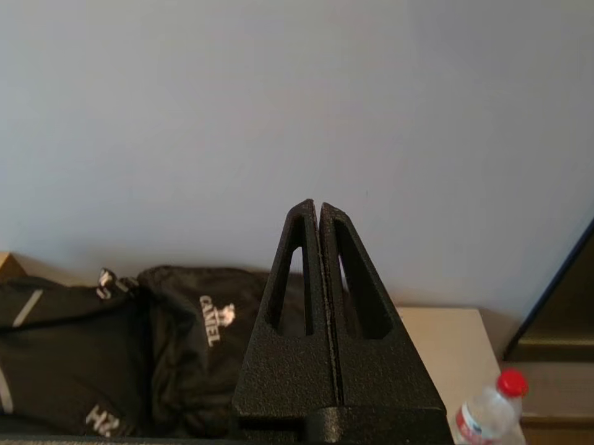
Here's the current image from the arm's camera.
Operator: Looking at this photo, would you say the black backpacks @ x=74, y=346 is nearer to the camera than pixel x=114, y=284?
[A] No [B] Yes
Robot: [B]
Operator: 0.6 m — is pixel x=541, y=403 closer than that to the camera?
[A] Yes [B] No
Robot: [B]
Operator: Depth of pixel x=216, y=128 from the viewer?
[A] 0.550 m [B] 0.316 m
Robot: [A]
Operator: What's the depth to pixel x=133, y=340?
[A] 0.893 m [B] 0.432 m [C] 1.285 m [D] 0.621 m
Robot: [D]
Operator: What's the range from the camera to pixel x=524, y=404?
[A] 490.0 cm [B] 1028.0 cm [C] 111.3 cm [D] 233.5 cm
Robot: [C]
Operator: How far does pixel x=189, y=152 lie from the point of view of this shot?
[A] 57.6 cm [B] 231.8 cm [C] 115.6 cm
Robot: [A]
